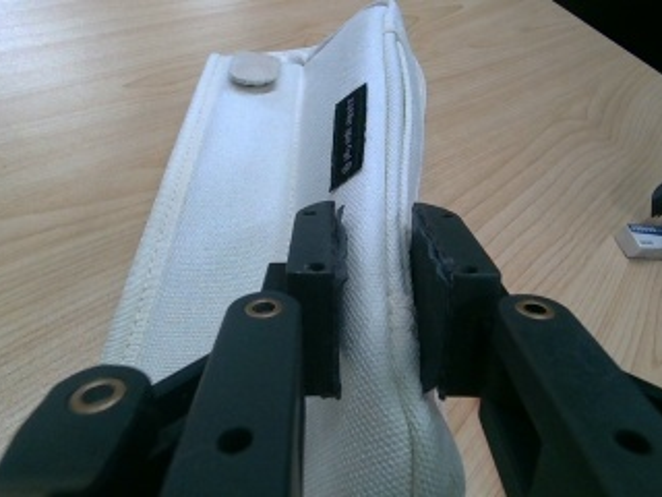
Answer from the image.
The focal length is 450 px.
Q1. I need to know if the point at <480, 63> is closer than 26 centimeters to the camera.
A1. nope

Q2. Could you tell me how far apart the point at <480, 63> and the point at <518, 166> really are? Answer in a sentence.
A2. The distance separating the point at <480, 63> and the point at <518, 166> is roughly 11.9 centimeters.

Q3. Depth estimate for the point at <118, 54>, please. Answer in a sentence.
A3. Looking through the camera, the point at <118, 54> is about 25.4 centimeters away.

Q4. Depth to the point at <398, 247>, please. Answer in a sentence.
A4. The range from the camera to the point at <398, 247> is 11.1 centimeters.

